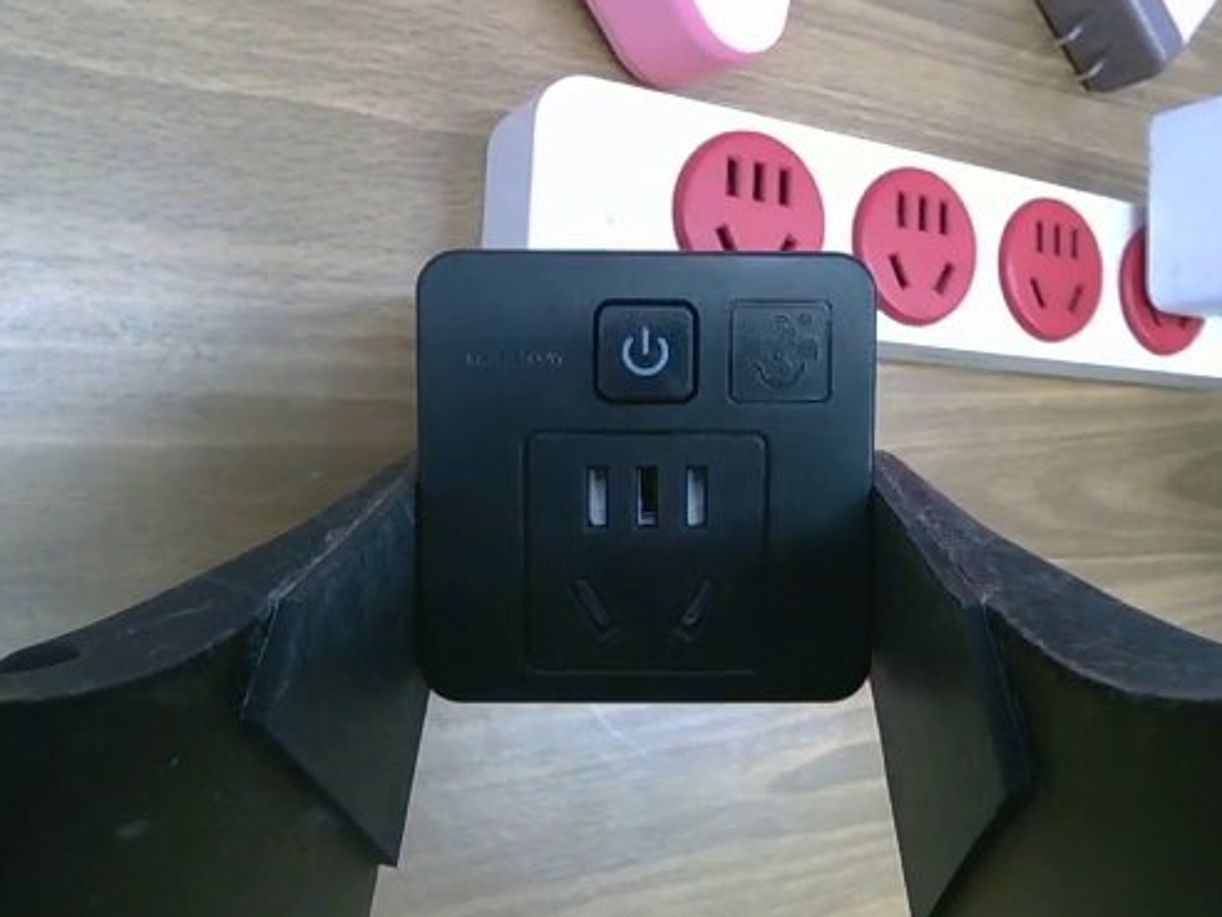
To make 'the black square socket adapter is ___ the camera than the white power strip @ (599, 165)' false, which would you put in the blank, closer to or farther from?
farther from
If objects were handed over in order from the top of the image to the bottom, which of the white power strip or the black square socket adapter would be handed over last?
the black square socket adapter
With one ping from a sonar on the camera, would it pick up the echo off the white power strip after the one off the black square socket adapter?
yes
